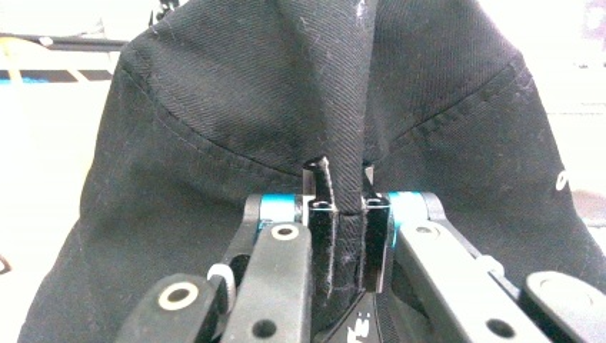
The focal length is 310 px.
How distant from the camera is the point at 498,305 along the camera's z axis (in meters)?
0.052

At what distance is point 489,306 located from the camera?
2.06 inches
